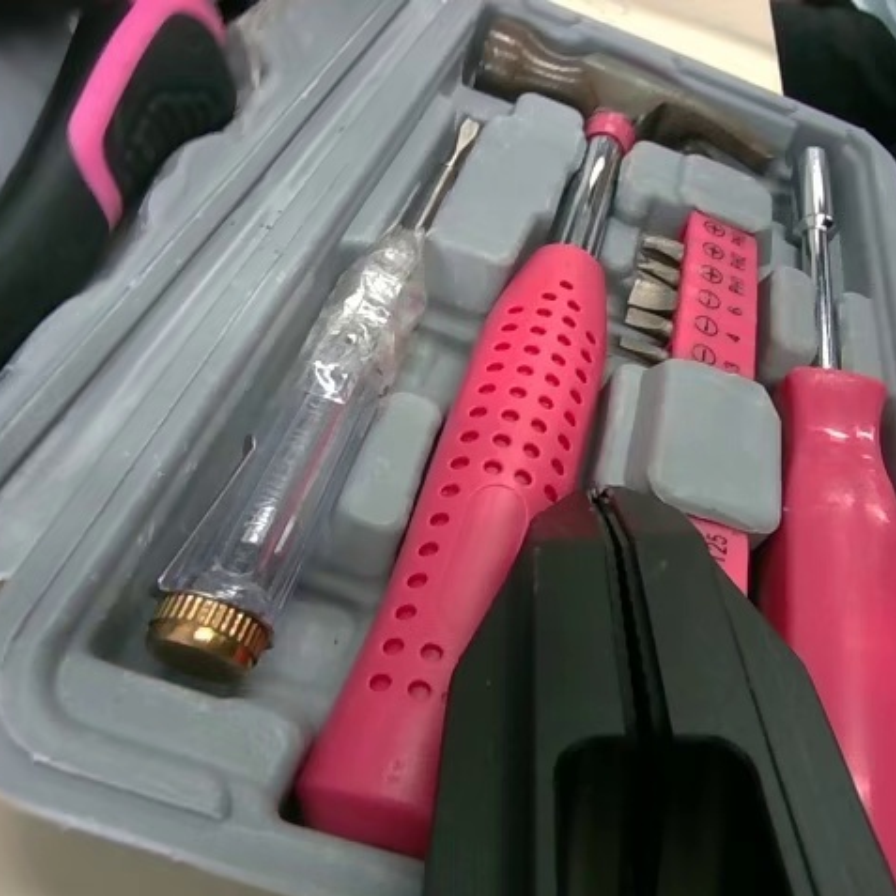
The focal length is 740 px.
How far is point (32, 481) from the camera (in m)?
0.075
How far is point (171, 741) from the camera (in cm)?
6.8
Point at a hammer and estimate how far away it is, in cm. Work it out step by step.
Position in the image: (517, 64)
Edge pixels: (479, 48), (762, 143)
Size in the image = √((762 - 479)² + (143 - 48)²) = 299 px
True size ≈ 7.3 cm
Depth = focal length · true size / size in the image = 740 · 7.3 / 299 = 18.1 cm
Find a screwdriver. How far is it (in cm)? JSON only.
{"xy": [834, 596], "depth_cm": 9.8}
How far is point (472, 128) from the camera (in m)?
0.144
